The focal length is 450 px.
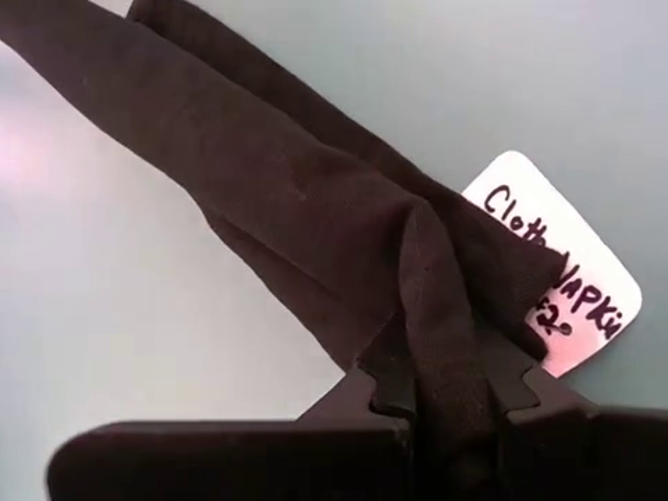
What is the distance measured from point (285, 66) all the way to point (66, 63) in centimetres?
9.0

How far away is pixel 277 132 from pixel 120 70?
75 millimetres

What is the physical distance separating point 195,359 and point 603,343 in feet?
0.492

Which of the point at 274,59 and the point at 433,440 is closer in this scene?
the point at 433,440

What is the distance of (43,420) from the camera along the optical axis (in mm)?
257

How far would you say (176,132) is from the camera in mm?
162

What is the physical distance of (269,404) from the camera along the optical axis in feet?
0.524

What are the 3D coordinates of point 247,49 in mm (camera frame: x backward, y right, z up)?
(-166, -31, 72)

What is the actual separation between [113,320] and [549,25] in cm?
21.8

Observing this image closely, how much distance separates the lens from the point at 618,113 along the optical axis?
0.324 ft

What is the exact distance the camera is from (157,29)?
0.182 m

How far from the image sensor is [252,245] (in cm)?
15.4

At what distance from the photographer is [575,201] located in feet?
0.337

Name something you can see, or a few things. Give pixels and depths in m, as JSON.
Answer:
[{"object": "white tag", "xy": [592, 265], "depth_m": 0.099}]

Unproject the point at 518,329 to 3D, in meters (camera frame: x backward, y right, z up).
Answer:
(-0.103, 0.044, -0.019)

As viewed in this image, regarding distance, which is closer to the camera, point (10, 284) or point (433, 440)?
point (433, 440)

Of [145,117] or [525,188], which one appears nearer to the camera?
[525,188]

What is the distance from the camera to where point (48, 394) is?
257 millimetres
